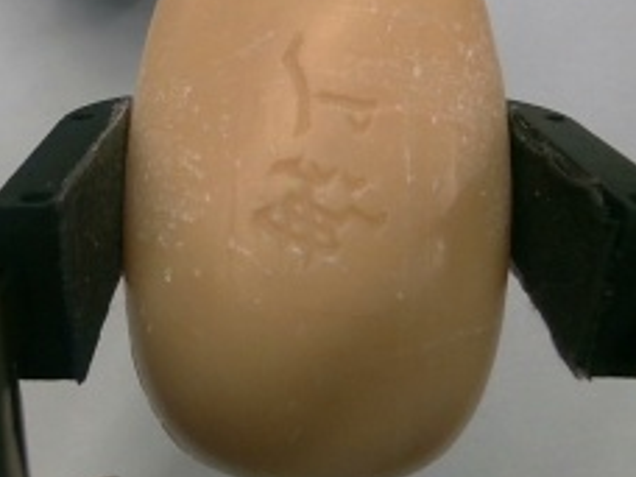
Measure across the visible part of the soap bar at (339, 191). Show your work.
Actual span ≈ 5.3 cm
Edge pixels: (126, 191), (509, 191)
Apparent span = 509 − 126 = 383 px
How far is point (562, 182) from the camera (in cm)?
7.9
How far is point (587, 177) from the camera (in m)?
0.076
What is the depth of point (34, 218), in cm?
6.8
